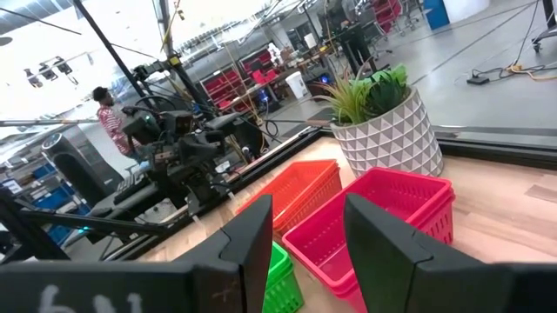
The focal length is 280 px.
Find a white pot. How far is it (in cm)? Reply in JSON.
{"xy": [392, 142], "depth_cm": 38.1}
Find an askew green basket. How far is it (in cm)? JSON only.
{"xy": [283, 295], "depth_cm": 29.7}
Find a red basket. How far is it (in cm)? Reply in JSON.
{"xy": [412, 195], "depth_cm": 32.1}
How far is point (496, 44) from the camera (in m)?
2.955
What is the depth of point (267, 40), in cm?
404.6
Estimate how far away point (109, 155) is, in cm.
369.6
